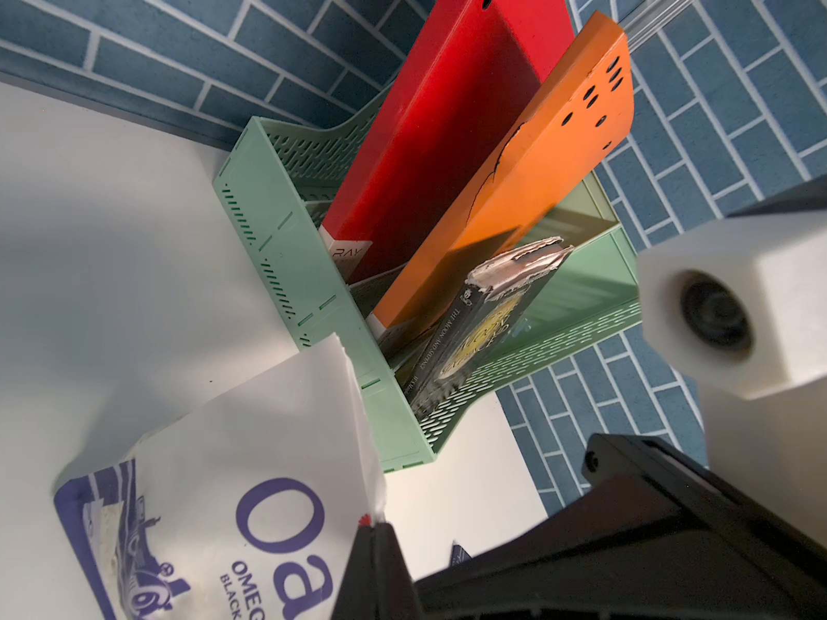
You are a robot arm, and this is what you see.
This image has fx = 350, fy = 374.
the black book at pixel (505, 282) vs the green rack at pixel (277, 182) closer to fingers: The black book
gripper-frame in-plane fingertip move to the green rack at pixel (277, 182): 0.085 m left / 0.060 m up
